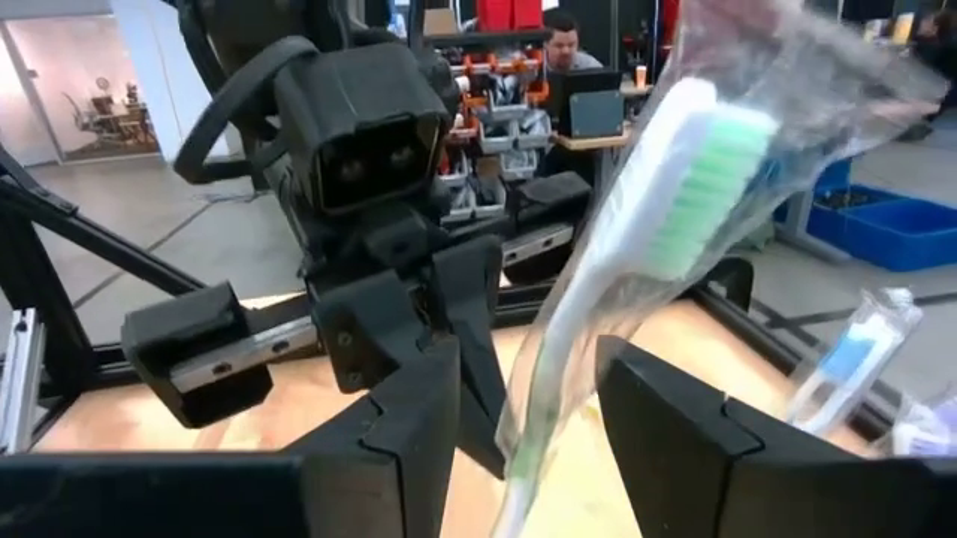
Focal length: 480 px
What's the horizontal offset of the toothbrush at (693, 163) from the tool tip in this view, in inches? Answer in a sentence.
Laterally, the toothbrush at (693, 163) lies away from the gripper tips by 1.2 inches right.
